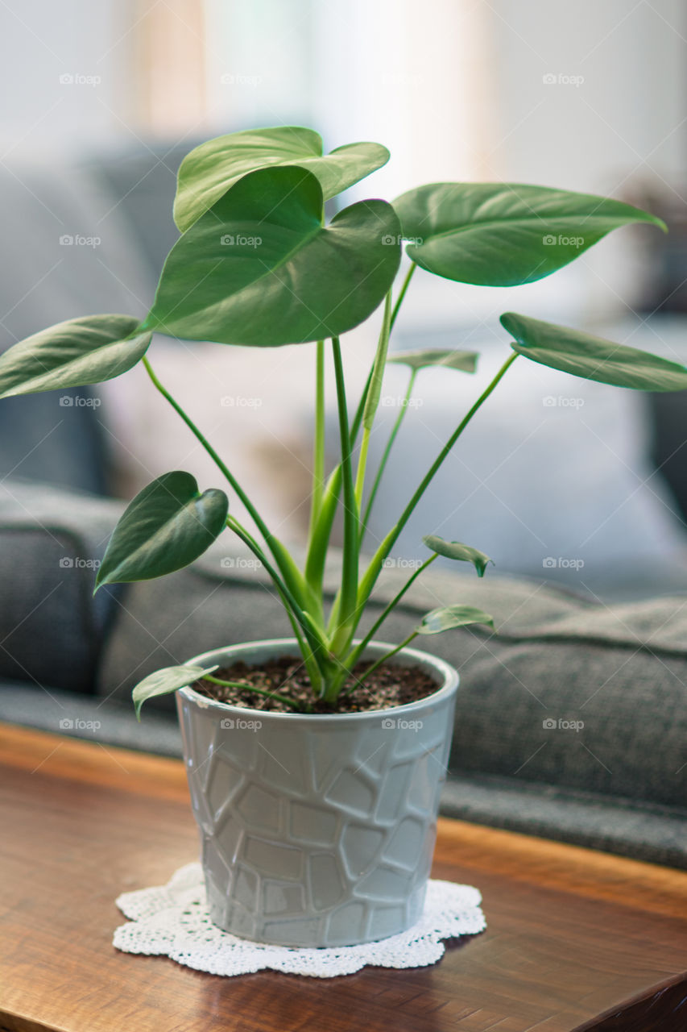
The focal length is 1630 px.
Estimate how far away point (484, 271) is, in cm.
75.5
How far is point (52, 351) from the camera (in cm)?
74.5
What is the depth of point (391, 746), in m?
0.793
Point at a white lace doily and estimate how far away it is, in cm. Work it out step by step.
Position in the image: (230, 954)
Opposite edges: (116, 932), (481, 929)
Size in the image = sqrt((481 - 116)^2 + (932 - 929)^2) = 365 px
Physical size: about 18.2 cm
Distance from the camera = focal length * physical size / size in the image = 1630 * 18.2 / 365 = 81.3 cm
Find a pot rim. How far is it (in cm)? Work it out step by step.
Position in the image: (340, 718)
Opposite edges: (176, 689), (459, 681)
Size in the image = sqrt((459 - 176)^2 + (689 - 681)^2) = 283 px
Physical size: about 14.3 cm
Distance from the camera = focal length * physical size / size in the image = 1630 * 14.3 / 283 = 82.4 cm
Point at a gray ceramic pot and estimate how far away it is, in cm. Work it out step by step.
Position in the image: (316, 808)
Opposite edges: (278, 942), (370, 645)
Size in the image = sqrt((370 - 278)^2 + (942 - 645)^2) = 311 px
Physical size: about 15.2 cm
Distance from the camera = focal length * physical size / size in the image = 1630 * 15.2 / 311 = 79.7 cm
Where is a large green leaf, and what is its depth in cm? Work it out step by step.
Position in the image: (506, 228)
Opposite edges: (404, 232), (662, 224)
Size in the image = sqrt((662 - 404)^2 + (232 - 224)^2) = 258 px
Physical size: about 12.1 cm
Distance from the camera = focal length * physical size / size in the image = 1630 * 12.1 / 258 = 76.4 cm
